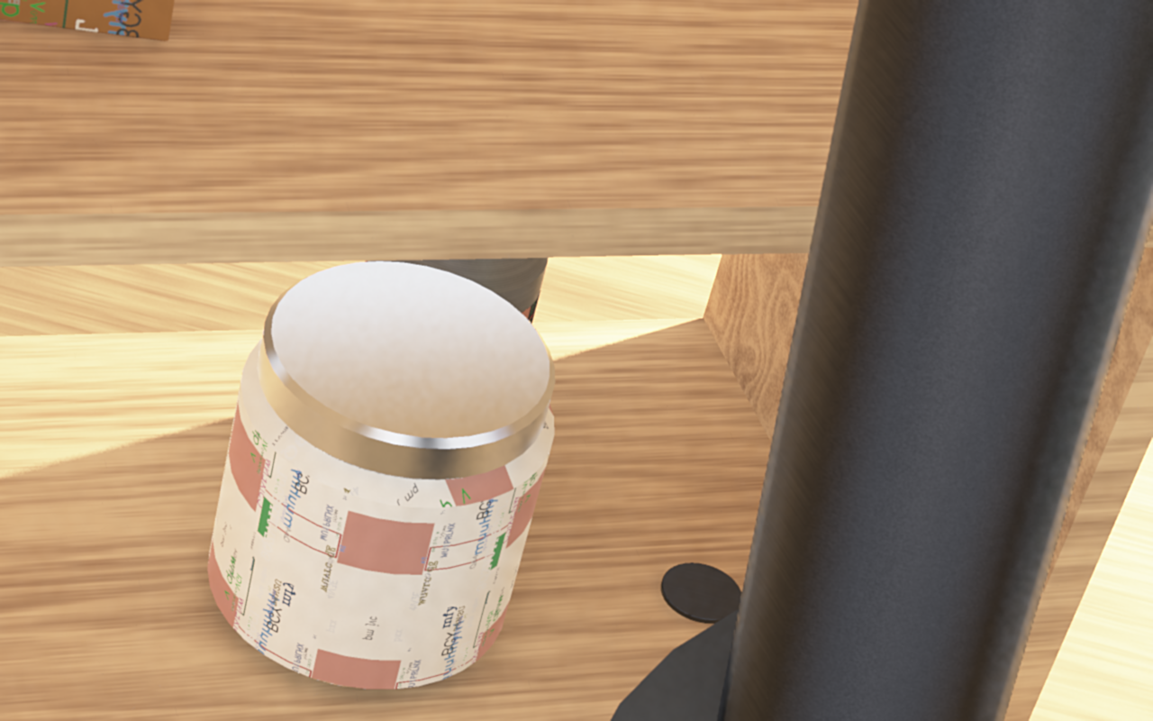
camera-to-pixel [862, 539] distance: 0.547 m
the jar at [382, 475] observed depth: 0.760 m
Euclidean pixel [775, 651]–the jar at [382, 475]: 0.204 m
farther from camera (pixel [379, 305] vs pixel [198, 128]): pixel [379, 305]
